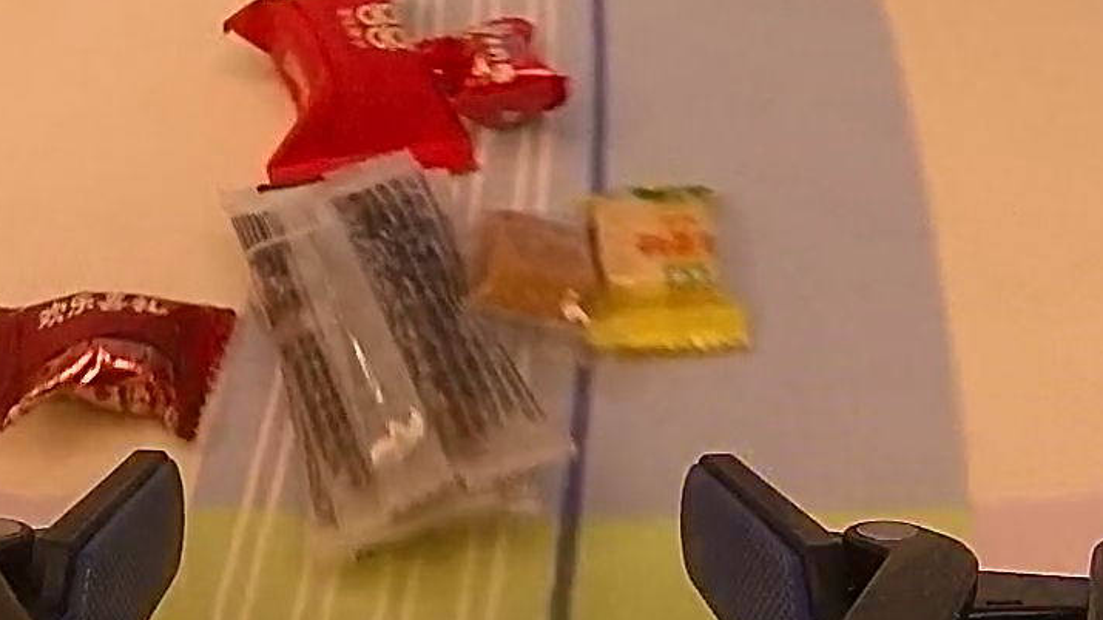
required jaw opening for the dark red candy at [489, 68] - 0.024 metres.
the red wrapper at [121, 353] depth - 0.222 metres.
